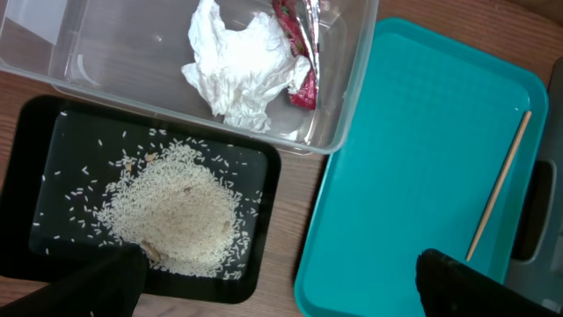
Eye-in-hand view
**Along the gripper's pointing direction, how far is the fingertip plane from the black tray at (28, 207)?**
~18.6cm.

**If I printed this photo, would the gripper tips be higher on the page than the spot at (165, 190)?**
No.

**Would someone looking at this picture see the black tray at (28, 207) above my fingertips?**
Yes.

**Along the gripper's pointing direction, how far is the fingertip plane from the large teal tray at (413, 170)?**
~28.2cm.

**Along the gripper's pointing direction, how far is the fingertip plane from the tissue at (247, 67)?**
~27.1cm.

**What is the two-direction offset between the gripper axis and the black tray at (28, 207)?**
Left 28.1cm / down 11.3cm.

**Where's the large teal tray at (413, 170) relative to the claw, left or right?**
Right.

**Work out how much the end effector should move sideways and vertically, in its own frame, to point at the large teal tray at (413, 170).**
Right 18.5cm / down 11.7cm.

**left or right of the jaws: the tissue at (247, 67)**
Left.

